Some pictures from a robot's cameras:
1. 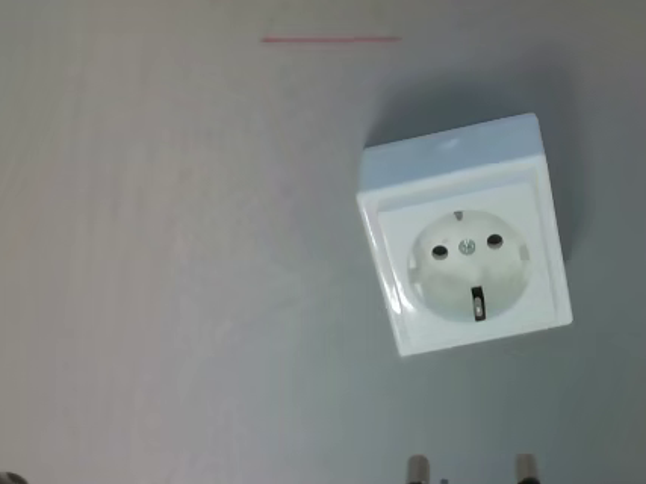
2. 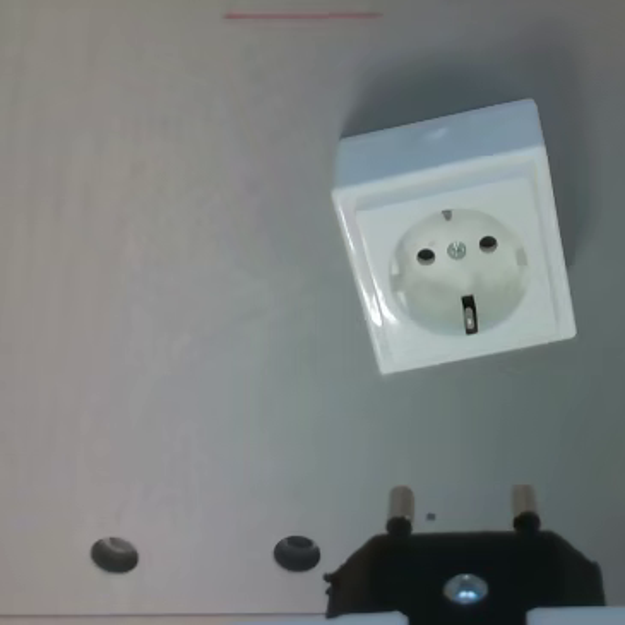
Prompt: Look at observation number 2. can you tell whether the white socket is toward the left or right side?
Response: right

